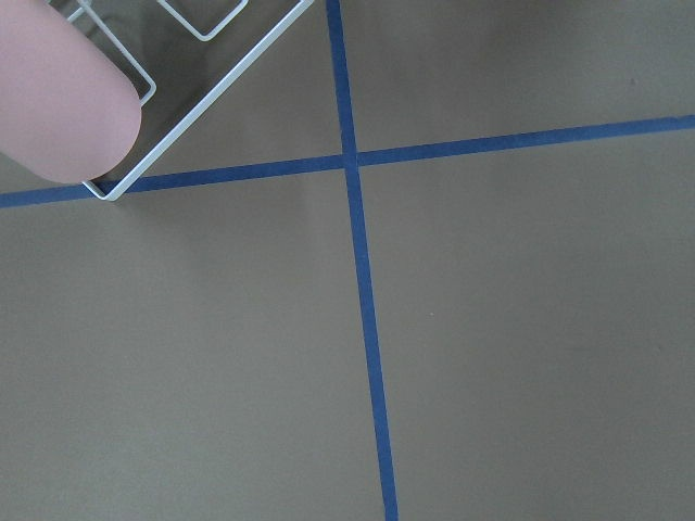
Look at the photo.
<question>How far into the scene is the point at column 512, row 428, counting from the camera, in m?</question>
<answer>0.367 m</answer>
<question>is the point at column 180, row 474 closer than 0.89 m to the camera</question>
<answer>Yep</answer>
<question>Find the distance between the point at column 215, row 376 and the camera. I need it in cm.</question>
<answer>36.2 cm</answer>
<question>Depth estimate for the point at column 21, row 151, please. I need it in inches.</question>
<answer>10.0 in</answer>
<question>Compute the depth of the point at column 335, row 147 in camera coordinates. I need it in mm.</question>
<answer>357 mm</answer>
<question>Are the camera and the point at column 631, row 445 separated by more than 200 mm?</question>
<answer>Yep</answer>
